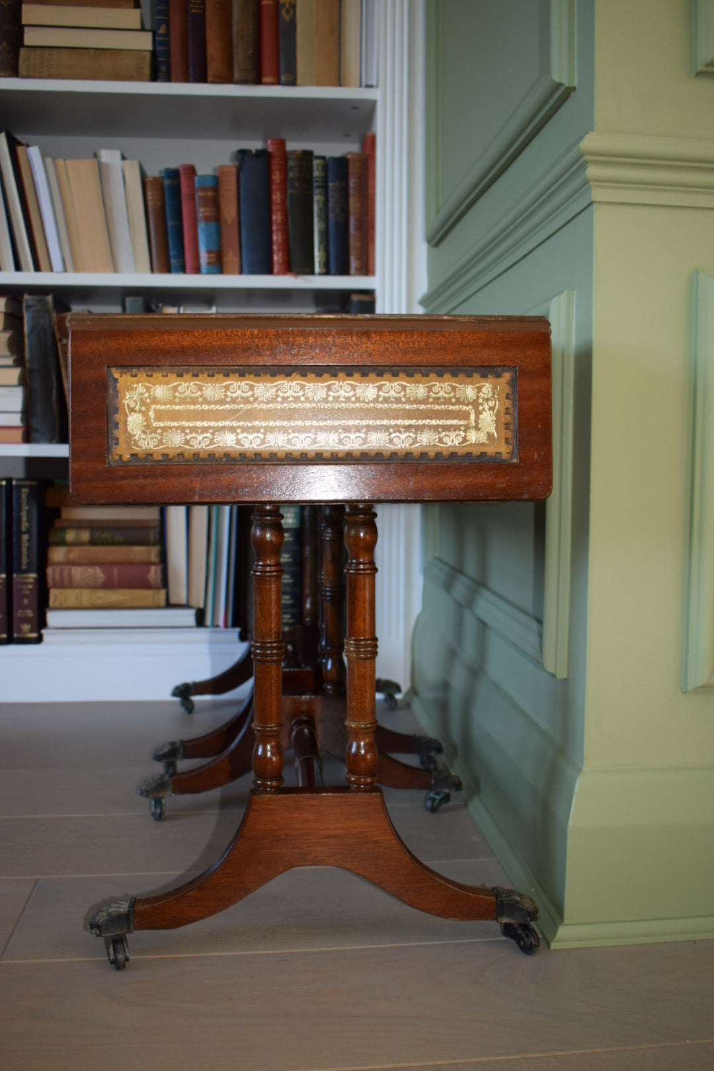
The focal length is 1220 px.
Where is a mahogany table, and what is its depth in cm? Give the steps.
Location: (311, 453)
Opposite edges: (305, 319), (316, 865)
Size in the image = sqrt((316 - 305)**2 + (865 - 319)**2) = 546 px
True size ~ 48.2 cm
Distance = focal length * true size / size in the image = 1220 * 48.2 / 546 = 107.7 cm
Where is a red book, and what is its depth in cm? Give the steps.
Location: (371, 195)
Opposite edges: (371, 131), (371, 274)
Size in the image = 274 - 131 = 143 px
True size ~ 20.5 cm
Distance = focal length * true size / size in the image = 1220 * 20.5 / 143 = 174.9 cm
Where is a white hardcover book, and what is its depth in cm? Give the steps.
Location: (45, 207)
Opposite edges: (32, 145), (59, 270)
Size in the image = sqrt((59 - 32)**2 + (270 - 145)**2) = 128 px
True size ~ 17.9 cm
Distance = focal length * true size / size in the image = 1220 * 17.9 / 128 = 170.6 cm
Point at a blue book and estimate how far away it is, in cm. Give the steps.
Location: (255, 211)
Opposite edges: (252, 149), (258, 274)
Size in the image = sqrt((258 - 252)**2 + (274 - 149)**2) = 125 px
True size ~ 17.7 cm
Distance = focal length * true size / size in the image = 1220 * 17.7 / 125 = 172.8 cm
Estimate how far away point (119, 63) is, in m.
1.680
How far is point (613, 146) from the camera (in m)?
1.108
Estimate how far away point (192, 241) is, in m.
1.729
